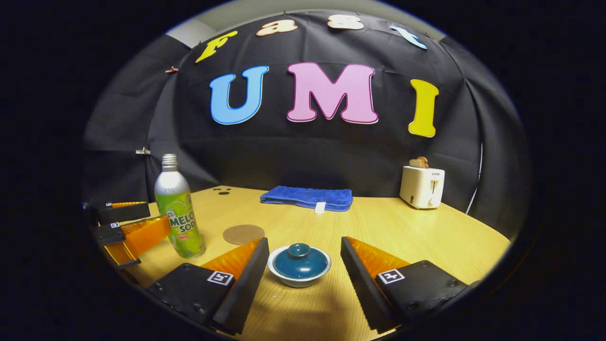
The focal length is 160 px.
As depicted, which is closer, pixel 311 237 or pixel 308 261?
pixel 308 261

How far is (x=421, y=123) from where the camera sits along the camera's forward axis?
0.502m

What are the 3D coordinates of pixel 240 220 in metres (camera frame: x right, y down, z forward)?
(-0.186, 0.154, 0.400)

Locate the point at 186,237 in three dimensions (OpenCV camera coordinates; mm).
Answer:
(-191, 115, 170)

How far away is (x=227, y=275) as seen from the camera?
6.3 centimetres

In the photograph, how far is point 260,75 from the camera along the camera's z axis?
595 millimetres

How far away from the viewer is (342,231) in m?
0.358

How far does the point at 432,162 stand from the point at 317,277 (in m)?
0.765

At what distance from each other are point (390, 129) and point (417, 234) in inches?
19.67

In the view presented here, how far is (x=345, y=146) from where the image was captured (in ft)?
2.103

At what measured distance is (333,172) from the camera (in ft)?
2.272

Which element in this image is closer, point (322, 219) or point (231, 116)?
point (322, 219)

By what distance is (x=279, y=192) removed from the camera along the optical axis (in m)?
0.681

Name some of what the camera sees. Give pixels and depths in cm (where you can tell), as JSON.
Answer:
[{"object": "coaster", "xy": [244, 234], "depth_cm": 31.2}, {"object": "dark blue teacup lid", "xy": [299, 259], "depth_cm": 15.7}, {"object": "white toaster", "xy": [423, 186], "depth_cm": 42.7}, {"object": "water bottle", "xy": [179, 208]}, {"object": "folded blue towel", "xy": [308, 196], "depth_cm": 63.7}]

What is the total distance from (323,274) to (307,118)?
642 mm

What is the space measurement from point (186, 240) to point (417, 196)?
0.680 metres

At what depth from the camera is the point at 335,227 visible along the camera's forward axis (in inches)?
15.22

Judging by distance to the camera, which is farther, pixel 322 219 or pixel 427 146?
pixel 427 146
